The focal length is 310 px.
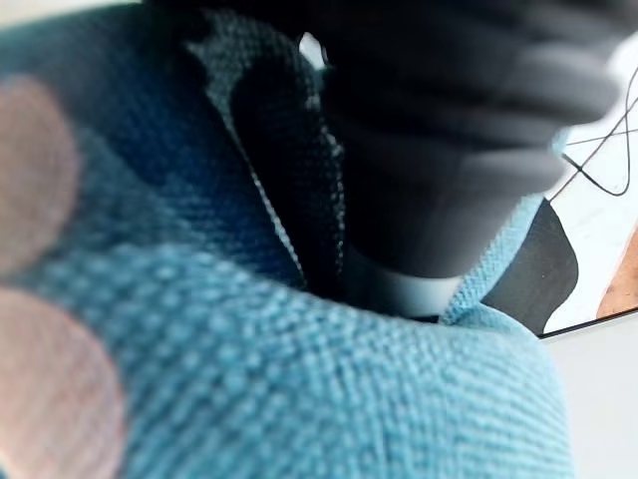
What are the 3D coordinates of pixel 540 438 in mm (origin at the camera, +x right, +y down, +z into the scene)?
(42, 36, 62)

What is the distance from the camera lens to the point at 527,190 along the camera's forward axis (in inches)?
2.52

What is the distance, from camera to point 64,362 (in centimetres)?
4.4

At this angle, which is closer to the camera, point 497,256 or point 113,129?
point 113,129

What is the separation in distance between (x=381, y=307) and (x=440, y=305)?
1.5 cm

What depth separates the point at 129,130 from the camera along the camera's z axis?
2.10 inches

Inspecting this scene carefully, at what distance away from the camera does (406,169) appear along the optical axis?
6.0cm

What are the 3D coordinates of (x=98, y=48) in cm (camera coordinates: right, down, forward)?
(-3.9, -3.6, 5.3)

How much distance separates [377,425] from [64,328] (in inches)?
1.88

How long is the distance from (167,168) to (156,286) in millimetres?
22

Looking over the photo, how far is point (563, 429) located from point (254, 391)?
0.07m

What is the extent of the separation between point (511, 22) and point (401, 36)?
1.6cm

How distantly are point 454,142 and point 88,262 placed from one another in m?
0.06

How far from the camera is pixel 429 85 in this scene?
2.06 inches

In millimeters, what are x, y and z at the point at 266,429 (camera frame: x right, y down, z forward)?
(-8, 24, 44)

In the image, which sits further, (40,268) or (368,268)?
(368,268)

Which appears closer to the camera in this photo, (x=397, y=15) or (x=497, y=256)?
(x=397, y=15)

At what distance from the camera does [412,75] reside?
0.05 meters

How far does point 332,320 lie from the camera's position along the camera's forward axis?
0.177 feet

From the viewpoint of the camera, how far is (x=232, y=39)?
0.07 meters

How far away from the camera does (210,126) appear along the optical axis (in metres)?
0.06
